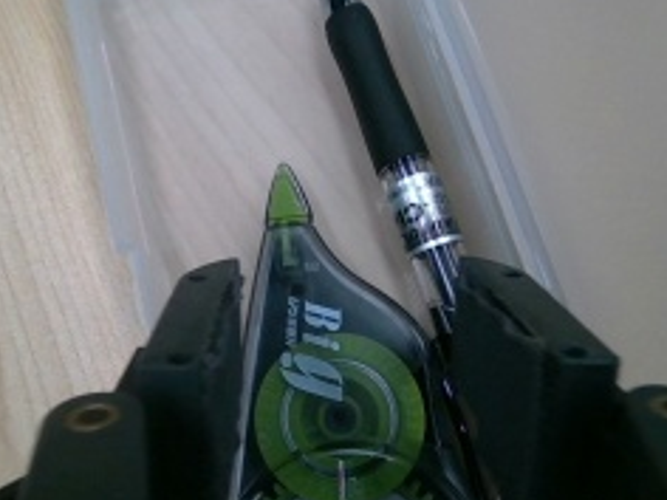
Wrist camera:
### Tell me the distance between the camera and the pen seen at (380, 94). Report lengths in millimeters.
That's 132mm.

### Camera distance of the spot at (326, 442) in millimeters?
Close to 88mm.

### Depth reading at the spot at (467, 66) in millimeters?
147mm.

